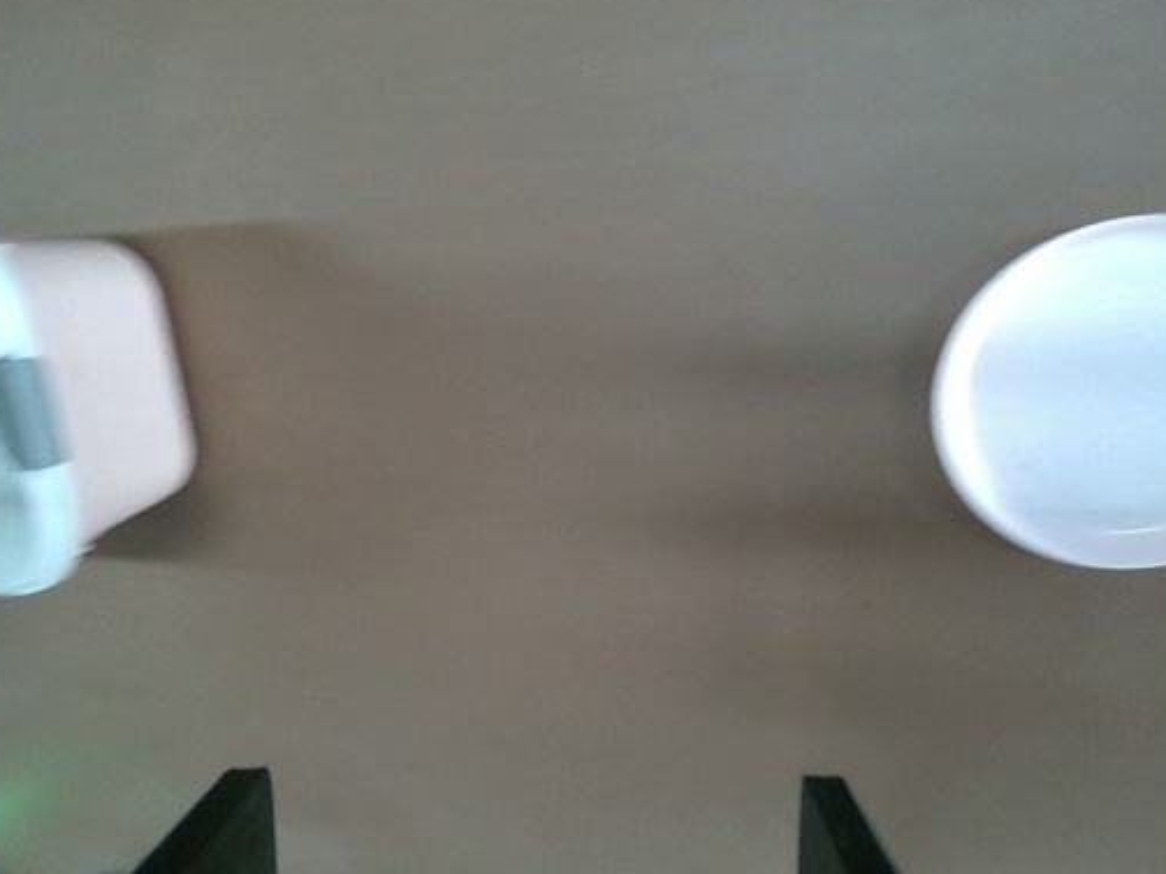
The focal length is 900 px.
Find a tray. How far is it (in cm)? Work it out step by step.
Location: (84, 406)
Edge pixels: (25, 246), (25, 592)
Apparent size = 592 - 246 = 346 px
Physical size ≈ 21.6 cm
Depth = focal length × physical size / apparent size = 900 × 21.6 / 346 = 56.2 cm
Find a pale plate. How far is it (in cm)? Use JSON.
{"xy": [1148, 390], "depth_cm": 46.5}
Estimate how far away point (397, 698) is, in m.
0.690
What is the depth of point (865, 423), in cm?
52.1
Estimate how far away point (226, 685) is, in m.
0.746
